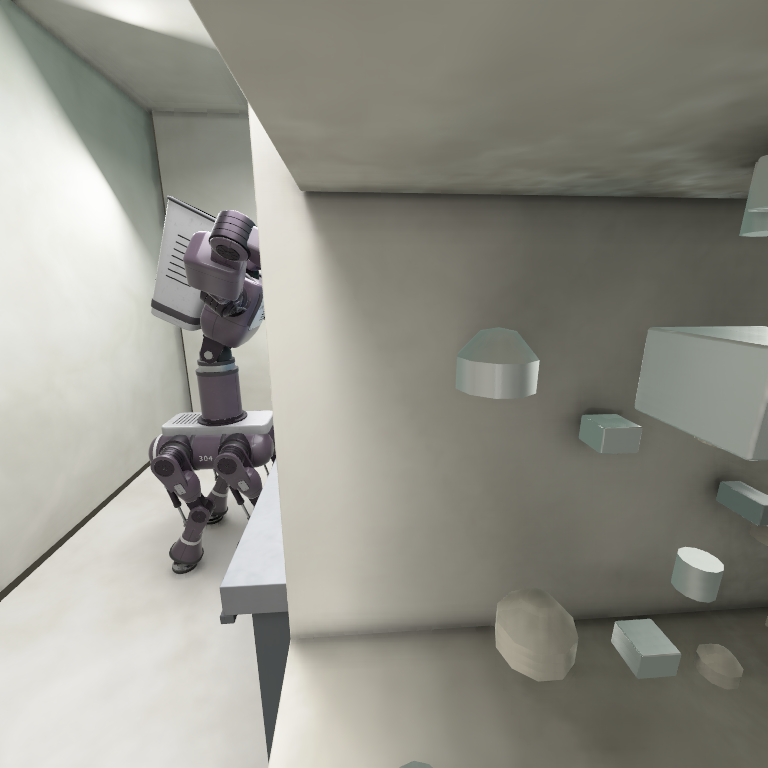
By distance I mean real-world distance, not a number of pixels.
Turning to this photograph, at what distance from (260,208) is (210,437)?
1386 millimetres

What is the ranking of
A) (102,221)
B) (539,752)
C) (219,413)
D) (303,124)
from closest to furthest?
(303,124) < (539,752) < (219,413) < (102,221)

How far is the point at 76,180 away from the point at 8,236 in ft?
1.915

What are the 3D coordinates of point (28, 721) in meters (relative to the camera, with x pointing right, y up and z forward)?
(-0.972, -0.922, 1.050)

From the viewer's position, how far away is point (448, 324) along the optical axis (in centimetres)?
38.4

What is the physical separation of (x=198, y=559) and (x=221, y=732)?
687 millimetres

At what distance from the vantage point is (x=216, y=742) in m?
1.002

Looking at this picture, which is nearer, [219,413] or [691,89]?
[691,89]

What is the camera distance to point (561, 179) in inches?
11.87

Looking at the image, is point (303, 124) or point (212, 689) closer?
point (303, 124)

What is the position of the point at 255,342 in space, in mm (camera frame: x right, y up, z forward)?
(-1027, 332, 3070)

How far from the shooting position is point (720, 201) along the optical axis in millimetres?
373

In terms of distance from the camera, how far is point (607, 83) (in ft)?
0.507

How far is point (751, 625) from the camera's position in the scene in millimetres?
488

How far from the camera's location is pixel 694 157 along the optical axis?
24.8 centimetres

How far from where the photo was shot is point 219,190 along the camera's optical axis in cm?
277.0

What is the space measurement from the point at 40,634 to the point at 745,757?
1851 mm

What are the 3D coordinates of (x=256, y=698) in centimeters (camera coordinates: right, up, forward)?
(-36.8, -90.7, 110.7)

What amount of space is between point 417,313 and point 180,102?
3.065m

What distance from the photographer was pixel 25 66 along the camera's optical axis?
1649 mm

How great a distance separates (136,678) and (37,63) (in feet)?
8.251

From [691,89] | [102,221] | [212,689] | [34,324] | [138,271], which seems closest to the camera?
[691,89]

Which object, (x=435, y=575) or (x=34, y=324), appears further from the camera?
(x=34, y=324)
